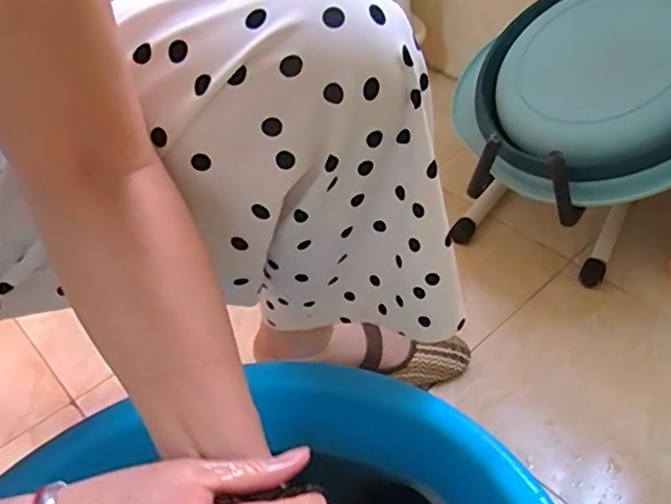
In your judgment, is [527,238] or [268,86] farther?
[527,238]

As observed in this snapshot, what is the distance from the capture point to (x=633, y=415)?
623 millimetres

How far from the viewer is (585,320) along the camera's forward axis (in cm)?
73.4

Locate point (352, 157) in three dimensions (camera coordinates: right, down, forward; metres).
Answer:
(0.012, -0.058, 0.372)

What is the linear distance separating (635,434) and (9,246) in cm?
60.5

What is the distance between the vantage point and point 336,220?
42.1cm

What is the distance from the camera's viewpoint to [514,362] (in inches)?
27.52

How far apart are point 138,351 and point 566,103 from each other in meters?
0.616

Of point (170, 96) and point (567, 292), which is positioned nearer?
point (170, 96)

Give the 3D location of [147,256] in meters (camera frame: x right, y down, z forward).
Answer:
(-0.096, 0.003, 0.330)

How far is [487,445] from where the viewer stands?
442 mm

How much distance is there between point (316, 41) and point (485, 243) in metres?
0.582

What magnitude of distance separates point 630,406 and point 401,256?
0.385 metres

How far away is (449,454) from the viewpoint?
453 millimetres

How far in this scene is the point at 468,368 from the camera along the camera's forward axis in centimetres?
69.7

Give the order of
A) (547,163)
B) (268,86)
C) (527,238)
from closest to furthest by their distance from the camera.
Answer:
(268,86), (547,163), (527,238)

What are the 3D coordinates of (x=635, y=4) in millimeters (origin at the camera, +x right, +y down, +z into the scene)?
(387, -319, 734)

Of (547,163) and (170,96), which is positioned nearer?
(170,96)

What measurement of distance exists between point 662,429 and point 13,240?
629 millimetres

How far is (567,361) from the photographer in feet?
2.277

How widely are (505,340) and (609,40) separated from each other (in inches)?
16.49

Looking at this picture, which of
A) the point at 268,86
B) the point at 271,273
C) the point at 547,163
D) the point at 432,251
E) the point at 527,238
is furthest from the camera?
the point at 527,238

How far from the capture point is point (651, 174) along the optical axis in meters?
0.630
